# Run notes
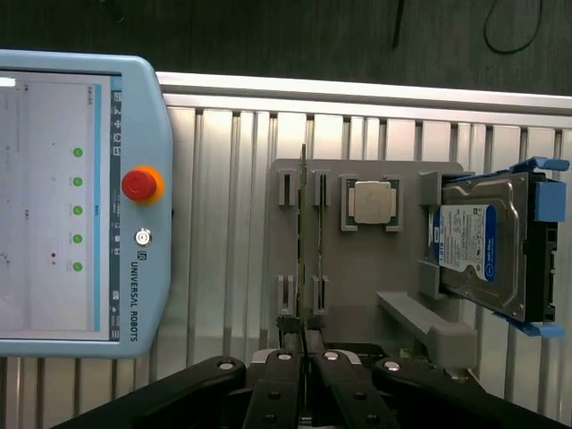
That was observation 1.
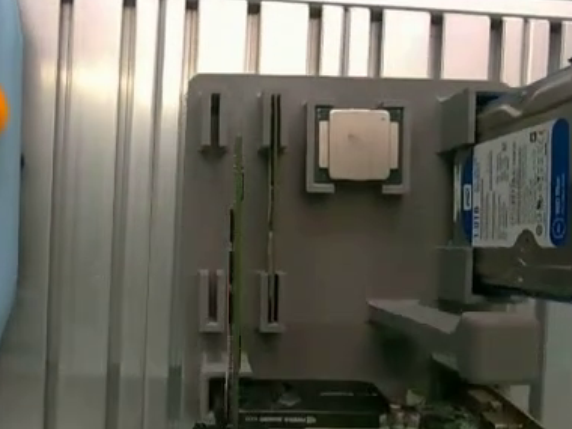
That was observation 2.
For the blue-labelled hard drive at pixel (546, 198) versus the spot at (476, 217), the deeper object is the spot at (476, 217).
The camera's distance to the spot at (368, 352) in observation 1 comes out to 0.338 m.
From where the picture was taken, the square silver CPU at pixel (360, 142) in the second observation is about 0.375 m away.
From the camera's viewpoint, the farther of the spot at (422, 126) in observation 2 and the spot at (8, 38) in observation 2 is the spot at (422, 126) in observation 2.
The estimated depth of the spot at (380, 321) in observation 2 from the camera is 0.367 m.
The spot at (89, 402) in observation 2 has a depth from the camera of 0.360 m.
